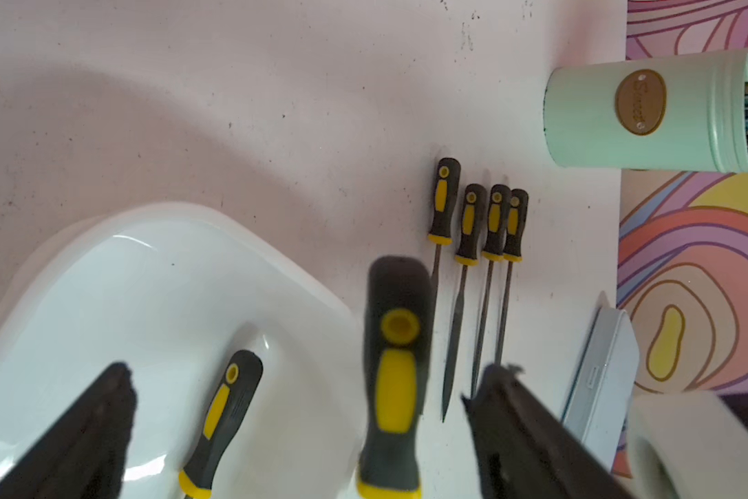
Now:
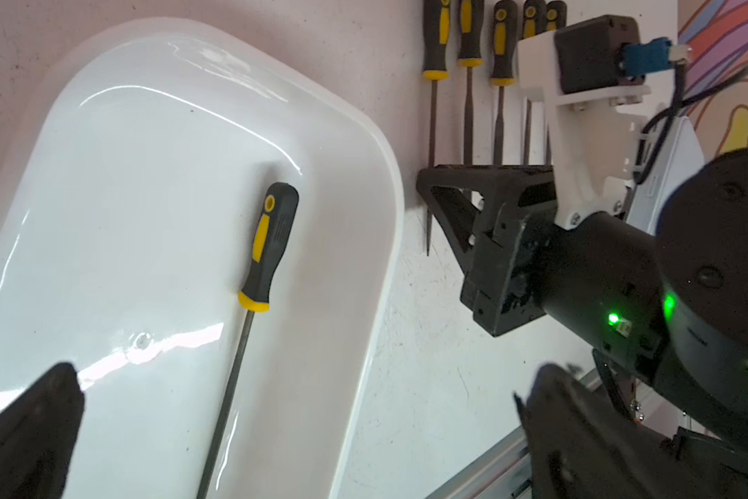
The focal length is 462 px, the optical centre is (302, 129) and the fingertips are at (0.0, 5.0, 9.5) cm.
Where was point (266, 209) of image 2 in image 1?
[227, 380]
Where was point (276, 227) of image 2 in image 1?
[234, 402]
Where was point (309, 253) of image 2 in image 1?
[262, 432]
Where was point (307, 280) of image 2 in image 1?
[256, 464]
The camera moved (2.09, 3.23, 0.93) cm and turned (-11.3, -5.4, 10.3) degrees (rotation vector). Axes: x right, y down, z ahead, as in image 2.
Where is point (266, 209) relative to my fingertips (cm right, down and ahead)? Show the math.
In image 1: (227, 380)
Lens distortion: small, but non-square pixels can throw off triangulation
Depth by eye ~ 23.7 cm
Right of the camera ~ -1.8 cm
Down from the camera ~ 3.8 cm
Offset = (right, down, depth) - fingertips = (-1.8, 3.8, 23.7) - (0.0, 5.0, 9.5) = (-1.8, -1.2, 14.2) cm
Would closing now pinch that exact spot? no
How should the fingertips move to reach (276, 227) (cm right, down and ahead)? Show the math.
In image 1: (234, 402)
Lens distortion: small, but non-square pixels can throw off triangulation
Depth by eye ~ 23.3 cm
Right of the camera ~ -1.3 cm
Down from the camera ~ 4.6 cm
Offset = (right, down, depth) - fingertips = (-1.3, 4.6, 23.3) - (0.0, 5.0, 9.5) = (-1.3, -0.4, 13.8) cm
Would closing now pinch that exact spot? no
